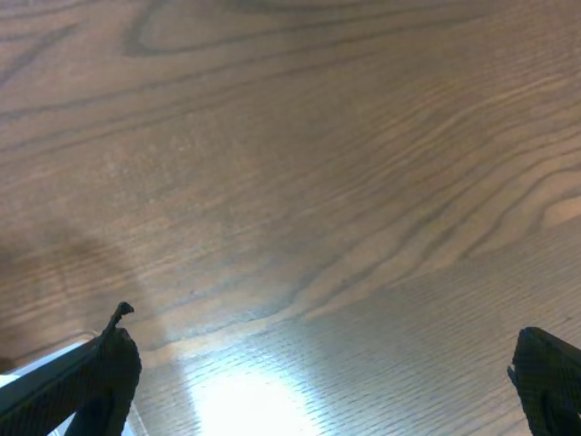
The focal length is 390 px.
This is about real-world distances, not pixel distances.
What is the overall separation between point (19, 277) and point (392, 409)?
0.327m

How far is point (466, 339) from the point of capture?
0.328 metres

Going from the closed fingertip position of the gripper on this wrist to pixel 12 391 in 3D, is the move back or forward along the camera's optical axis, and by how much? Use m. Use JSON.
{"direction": "back", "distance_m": 0.026}

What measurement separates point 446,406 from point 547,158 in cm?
23.4

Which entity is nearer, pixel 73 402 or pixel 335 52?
pixel 73 402

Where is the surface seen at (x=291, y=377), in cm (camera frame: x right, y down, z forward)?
(0.1, 13.4, 33.1)

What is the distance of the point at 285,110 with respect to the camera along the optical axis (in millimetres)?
329

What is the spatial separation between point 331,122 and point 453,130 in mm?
106

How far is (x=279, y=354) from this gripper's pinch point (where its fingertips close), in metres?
0.250

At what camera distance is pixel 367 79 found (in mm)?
327

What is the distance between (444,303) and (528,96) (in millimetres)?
195

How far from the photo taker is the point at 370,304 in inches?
12.96

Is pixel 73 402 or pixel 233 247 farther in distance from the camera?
pixel 233 247

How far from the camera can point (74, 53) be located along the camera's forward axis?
0.330 metres

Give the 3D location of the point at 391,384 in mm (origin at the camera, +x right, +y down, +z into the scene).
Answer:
(87, 142, 329)

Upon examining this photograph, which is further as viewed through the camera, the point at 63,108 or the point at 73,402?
the point at 63,108

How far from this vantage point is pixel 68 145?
0.332 metres

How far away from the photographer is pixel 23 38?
331 mm

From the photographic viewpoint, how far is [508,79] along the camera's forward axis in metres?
0.325

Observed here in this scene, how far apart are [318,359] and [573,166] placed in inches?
10.99

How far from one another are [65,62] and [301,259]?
25.0cm

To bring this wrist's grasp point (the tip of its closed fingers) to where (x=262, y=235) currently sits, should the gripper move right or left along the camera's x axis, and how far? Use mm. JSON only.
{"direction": "left", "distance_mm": 30}

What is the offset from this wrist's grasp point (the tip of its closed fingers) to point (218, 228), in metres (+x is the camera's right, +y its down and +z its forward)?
(-0.066, -0.026, 0.236)

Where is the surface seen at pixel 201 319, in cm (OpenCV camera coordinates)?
(-7.3, 8.4, 33.2)

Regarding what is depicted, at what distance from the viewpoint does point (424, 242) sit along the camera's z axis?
32.8 centimetres
